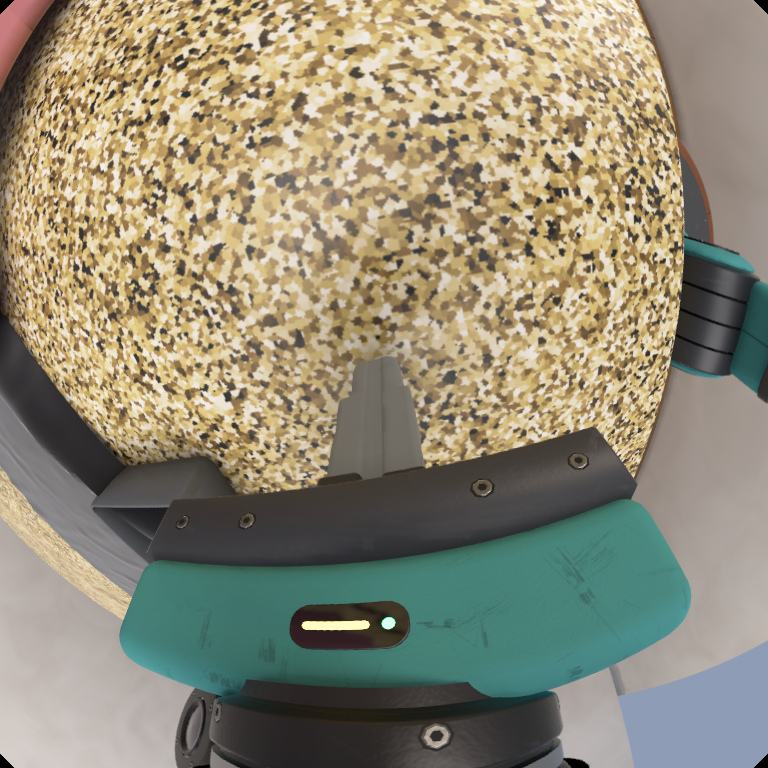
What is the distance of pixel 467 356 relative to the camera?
171mm

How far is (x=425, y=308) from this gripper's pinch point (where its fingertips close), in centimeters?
4.1

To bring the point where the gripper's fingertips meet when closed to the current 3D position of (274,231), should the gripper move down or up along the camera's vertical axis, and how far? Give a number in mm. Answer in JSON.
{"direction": "up", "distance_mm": 69}

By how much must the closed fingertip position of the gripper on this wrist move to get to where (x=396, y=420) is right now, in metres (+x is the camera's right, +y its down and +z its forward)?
(0.006, 0.015, -0.050)

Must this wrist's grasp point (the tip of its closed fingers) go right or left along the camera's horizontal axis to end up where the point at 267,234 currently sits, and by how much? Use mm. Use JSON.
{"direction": "left", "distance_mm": 53}

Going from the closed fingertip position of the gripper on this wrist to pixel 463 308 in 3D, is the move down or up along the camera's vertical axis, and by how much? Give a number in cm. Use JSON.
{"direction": "up", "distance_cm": 3.5}

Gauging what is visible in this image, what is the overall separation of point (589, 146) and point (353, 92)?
4.71 inches

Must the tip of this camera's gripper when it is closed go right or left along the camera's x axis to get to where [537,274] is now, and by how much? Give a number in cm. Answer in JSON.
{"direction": "right", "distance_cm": 8.2}

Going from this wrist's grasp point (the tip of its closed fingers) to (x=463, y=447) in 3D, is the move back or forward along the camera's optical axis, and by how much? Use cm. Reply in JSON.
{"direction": "forward", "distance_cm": 5.3}

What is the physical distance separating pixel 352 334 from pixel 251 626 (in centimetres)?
14.0

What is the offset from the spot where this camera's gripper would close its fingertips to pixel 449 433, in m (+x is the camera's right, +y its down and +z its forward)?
(0.043, 0.035, 0.046)

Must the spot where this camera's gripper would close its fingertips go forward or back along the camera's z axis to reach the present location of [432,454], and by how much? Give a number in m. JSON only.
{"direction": "forward", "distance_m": 0.055}

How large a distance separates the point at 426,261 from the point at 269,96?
11.3 centimetres

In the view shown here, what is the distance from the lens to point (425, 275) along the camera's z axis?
0.485 feet

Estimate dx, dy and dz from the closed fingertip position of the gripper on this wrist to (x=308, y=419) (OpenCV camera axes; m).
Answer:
(-0.044, 0.025, 0.037)

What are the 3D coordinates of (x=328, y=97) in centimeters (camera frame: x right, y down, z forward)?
(-2.5, -12.7, 10.1)

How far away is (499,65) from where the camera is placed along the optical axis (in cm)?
9.1

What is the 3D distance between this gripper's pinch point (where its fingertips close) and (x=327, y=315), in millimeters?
41

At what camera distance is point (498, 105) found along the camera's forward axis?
103mm

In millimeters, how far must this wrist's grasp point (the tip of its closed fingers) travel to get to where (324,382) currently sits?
39
